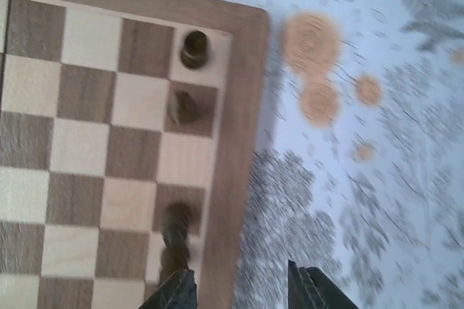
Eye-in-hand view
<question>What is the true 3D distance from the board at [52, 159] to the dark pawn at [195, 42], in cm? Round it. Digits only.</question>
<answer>10</answer>
